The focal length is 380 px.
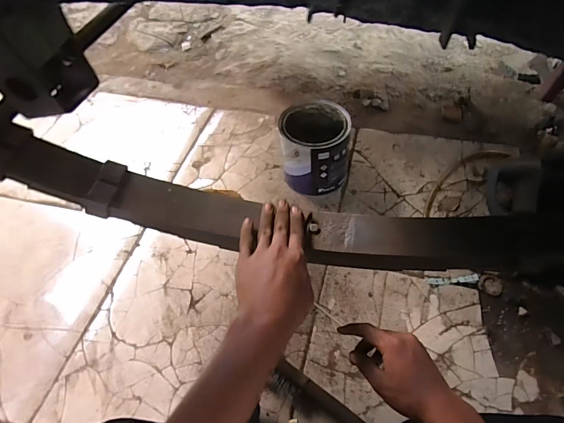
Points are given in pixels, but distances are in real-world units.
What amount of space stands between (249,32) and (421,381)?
111.9 cm

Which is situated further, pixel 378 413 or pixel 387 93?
pixel 387 93

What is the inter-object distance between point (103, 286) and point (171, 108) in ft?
1.691

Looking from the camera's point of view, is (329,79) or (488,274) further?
(329,79)

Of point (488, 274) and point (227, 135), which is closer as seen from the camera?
point (488, 274)

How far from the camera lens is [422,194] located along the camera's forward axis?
0.817 metres

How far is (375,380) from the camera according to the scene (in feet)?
1.493

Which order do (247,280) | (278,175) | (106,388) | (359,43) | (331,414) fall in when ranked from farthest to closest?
(359,43) → (278,175) → (106,388) → (331,414) → (247,280)

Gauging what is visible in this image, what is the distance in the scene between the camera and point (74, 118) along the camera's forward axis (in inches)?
41.05

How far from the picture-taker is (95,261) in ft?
2.607

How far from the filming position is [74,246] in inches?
32.16

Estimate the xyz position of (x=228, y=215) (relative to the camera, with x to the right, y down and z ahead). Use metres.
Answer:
(-0.068, 0.005, 0.502)

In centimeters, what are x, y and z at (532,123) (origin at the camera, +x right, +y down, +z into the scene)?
(61.7, -21.7, 87.0)

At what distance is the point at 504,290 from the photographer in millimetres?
682

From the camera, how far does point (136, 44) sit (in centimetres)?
123.7

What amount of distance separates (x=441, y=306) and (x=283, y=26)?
39.96 inches

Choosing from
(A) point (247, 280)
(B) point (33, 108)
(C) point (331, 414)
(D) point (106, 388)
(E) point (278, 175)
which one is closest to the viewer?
(B) point (33, 108)

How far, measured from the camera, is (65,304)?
2.415 feet

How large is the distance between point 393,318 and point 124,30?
124.1 cm

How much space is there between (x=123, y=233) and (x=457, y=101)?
87.1cm

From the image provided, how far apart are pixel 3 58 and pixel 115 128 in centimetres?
73.7

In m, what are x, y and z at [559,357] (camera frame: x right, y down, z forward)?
(0.475, 0.249, 0.600)

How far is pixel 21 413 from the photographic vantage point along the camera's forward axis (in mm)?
636
